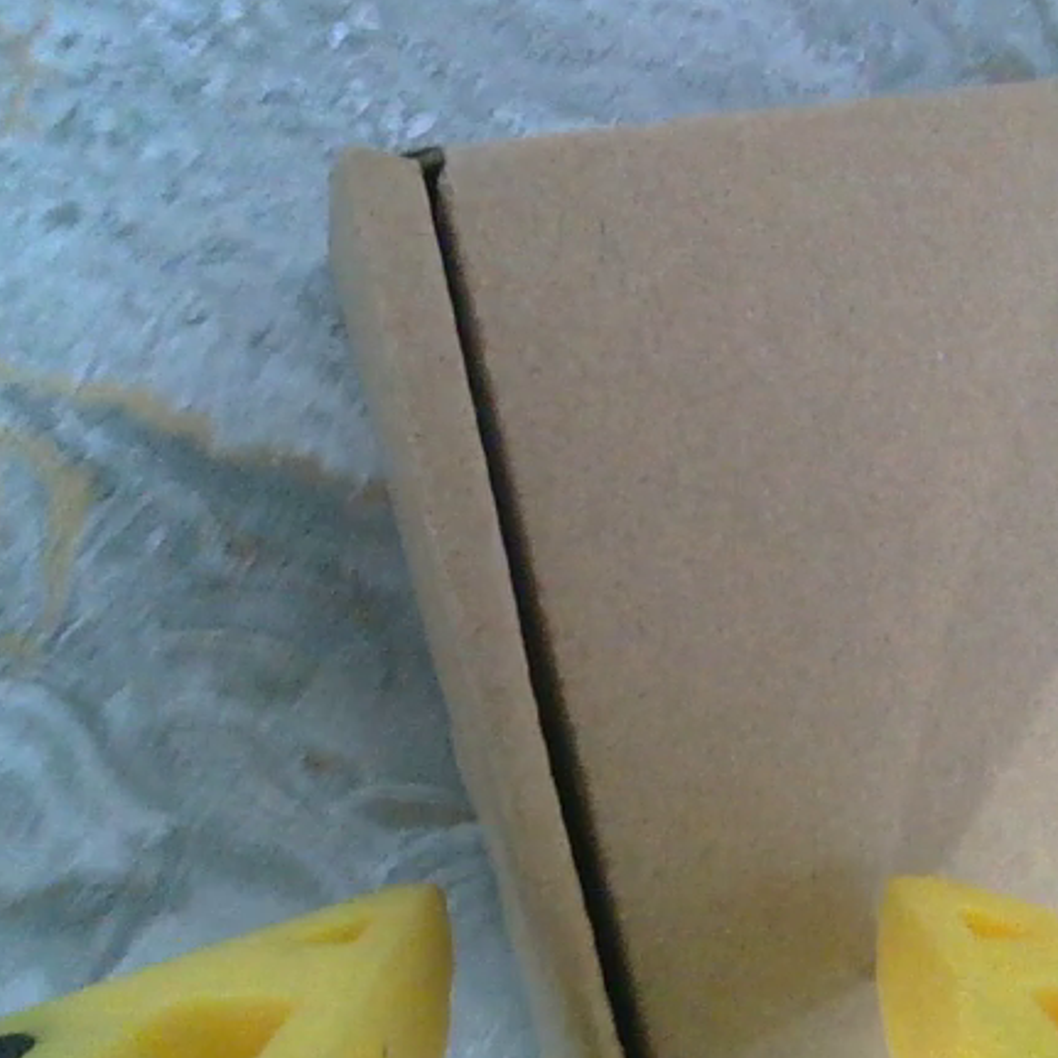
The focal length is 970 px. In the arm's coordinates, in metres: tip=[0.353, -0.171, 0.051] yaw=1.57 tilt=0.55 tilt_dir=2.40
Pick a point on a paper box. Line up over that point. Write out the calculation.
Paper box: at (880, 472)
Where the gripper would land: (659, 933)
Offset right in the image ≈ 0.024 m
Offset up in the image ≈ 0.044 m
Image right, in the arm's axes = (cos(yaw), sin(yaw)) = (cos(1.57), sin(1.57)) = (0.001, 1.000)
Image up, in the arm's axes = (-sin(yaw), cos(yaw)) = (-1.000, 0.001)
Move = offset right * image right + offset up * image up = 0.024 * (0.001, 1.000) + 0.044 * (-1.000, 0.001) = (-0.044, 0.024) m
Target = tip + move = (0.353, -0.171) + (-0.044, 0.024) = (0.309, -0.147) m
Length of the move = sqrt((-0.044)^2 + 0.024^2) = 0.050 m
Lined up already (within 0.02 m)? 0.050 >= 0.02, so no
